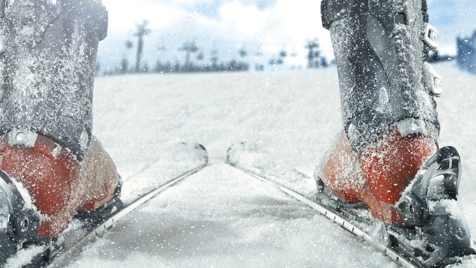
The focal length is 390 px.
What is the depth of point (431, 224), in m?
0.574
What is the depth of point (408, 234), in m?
0.612
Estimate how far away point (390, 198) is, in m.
0.650
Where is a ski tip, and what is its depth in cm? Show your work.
Position in the image: (195, 150)
Endpoints: (179, 142), (209, 158)
Apparent size = sqrt((209 - 179)^2 + (158 - 142)^2) = 34 px
True size ≈ 11.1 cm
Distance from the camera = focal length * true size / apparent size = 390 * 11.1 / 34 = 127.3 cm
